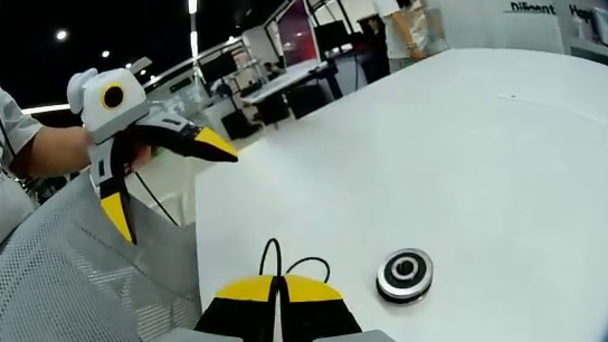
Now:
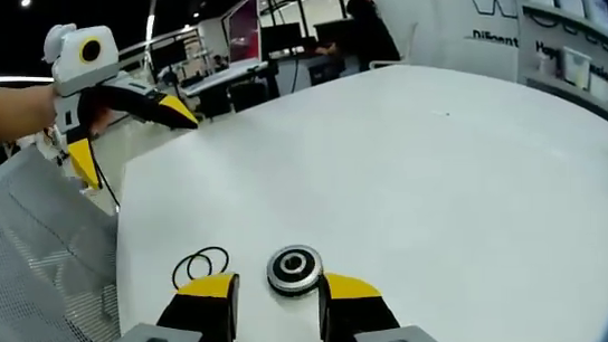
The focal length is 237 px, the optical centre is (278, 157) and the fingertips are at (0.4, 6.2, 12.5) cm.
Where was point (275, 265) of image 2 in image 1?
[386, 271]
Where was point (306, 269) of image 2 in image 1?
[419, 274]
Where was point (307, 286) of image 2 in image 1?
[419, 291]
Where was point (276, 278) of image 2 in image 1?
[388, 285]
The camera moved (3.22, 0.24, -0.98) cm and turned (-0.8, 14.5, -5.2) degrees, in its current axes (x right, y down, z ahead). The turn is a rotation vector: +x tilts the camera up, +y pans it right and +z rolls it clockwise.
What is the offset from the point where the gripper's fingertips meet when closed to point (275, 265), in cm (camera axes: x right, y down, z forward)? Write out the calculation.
Match in image 1: (386, 271)
Lens distortion: too large to triangulate
Depth ≈ 16.3 cm
Right of the camera ≈ -0.2 cm
Down from the camera ≈ 8.1 cm
From the fingertips = (right, down, depth) − fingertips = (-0.2, 8.1, 16.3) − (0.4, 6.2, 12.5) = (-0.6, 1.9, 3.8) cm
Between the fingers? no
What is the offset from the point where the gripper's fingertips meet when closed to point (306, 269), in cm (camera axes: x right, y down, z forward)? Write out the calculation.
Match in image 1: (419, 274)
Lens distortion: too large to triangulate
Depth ≈ 15.4 cm
Right of the camera ≈ 2.0 cm
Down from the camera ≈ 8.0 cm
From the fingertips = (right, down, depth) − fingertips = (2.0, 8.0, 15.4) − (0.4, 6.2, 12.5) = (1.6, 1.8, 2.9) cm
Between the fingers? no
